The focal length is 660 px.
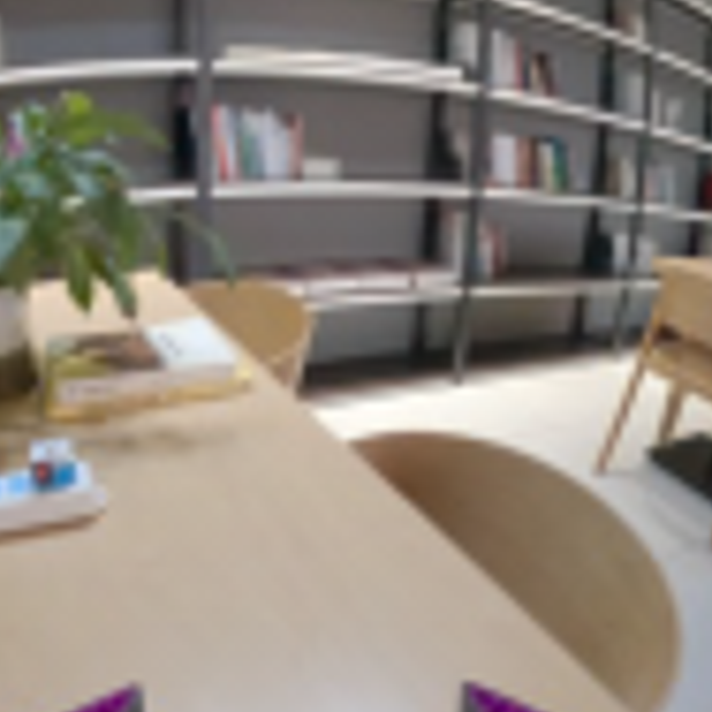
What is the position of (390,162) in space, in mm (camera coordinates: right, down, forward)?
(150, -795, 2642)

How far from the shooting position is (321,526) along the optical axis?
52.1cm

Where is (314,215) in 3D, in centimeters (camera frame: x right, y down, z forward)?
(-15.6, -55.8, 258.6)

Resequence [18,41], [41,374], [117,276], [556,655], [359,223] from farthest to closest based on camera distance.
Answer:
[359,223] > [18,41] > [41,374] > [117,276] > [556,655]

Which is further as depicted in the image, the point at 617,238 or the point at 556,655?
the point at 617,238

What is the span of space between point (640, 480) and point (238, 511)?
1.923 m

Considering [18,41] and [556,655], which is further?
[18,41]

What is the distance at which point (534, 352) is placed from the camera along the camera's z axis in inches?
122.25

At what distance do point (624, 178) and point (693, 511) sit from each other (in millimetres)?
1757

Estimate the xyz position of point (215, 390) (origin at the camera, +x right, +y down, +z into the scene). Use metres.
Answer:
(-0.157, 0.037, 0.738)

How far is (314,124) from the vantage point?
2430 millimetres

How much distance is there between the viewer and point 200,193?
1997 millimetres

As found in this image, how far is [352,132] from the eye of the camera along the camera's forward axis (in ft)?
8.249

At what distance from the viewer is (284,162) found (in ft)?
7.392

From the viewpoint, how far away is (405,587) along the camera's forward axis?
456mm

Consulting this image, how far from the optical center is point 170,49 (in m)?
2.091

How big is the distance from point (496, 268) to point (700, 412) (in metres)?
1.150

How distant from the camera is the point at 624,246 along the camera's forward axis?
10.308 ft

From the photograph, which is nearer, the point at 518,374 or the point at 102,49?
the point at 102,49

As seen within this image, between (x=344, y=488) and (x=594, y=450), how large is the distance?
6.381 feet

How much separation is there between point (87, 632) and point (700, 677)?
4.749 ft

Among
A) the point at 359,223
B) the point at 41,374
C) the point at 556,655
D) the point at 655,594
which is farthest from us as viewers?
the point at 359,223

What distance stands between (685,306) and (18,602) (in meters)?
1.922
